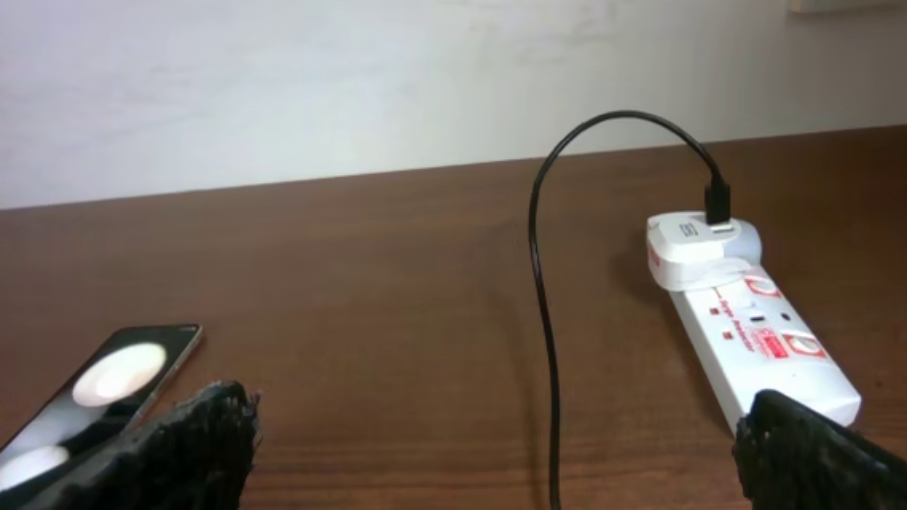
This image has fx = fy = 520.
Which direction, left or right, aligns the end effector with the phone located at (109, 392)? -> Left
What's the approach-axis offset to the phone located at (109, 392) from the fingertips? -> 18.6 cm
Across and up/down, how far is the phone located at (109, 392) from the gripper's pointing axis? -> Left: 26.0 cm / down: 17.1 cm
